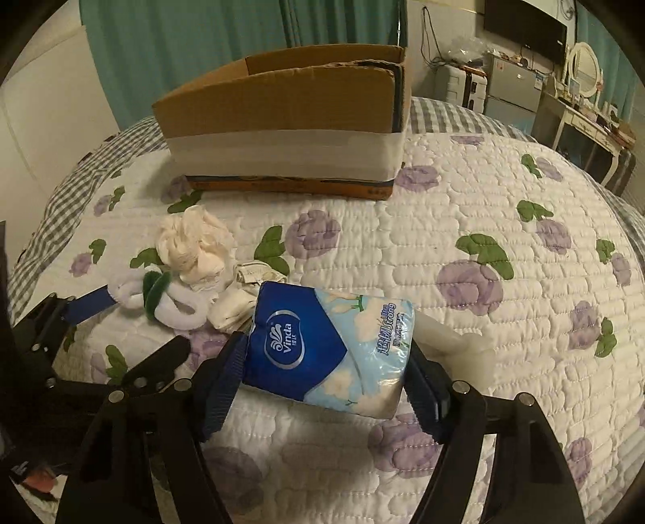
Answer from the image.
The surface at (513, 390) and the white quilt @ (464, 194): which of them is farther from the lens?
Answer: The white quilt @ (464, 194)
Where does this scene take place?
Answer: It is a bedroom, with the items lying on a bed.
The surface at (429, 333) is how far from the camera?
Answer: About 133 millimeters
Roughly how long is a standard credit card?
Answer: About 8.5 centimetres
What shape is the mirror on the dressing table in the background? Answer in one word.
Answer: Oval
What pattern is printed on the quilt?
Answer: Purple flowers with green leaves
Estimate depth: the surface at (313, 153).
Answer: About 165 millimeters
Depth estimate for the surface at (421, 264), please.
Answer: About 156 millimeters
